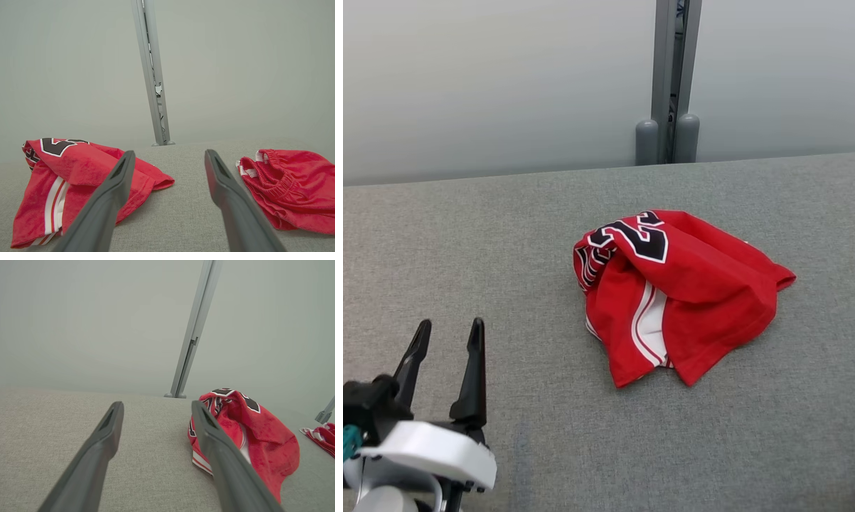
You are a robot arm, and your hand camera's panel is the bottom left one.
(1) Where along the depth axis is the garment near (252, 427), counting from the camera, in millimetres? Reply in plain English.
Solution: The z-distance from the camera to the garment near (252, 427) is 242 millimetres.
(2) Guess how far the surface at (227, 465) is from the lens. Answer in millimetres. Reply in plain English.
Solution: The camera sees the surface at (227, 465) at a depth of 64 millimetres.
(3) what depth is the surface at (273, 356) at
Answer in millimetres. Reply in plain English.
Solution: Measured from the camera, the surface at (273, 356) is 796 millimetres away.
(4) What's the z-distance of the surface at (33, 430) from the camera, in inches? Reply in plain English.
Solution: In this image, the depth of the surface at (33, 430) is roughly 10.0 inches.
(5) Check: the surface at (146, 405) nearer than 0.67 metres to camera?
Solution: yes
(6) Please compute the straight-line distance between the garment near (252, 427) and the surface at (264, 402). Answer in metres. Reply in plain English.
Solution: The real-world distance between the garment near (252, 427) and the surface at (264, 402) is approximately 0.778 metres.
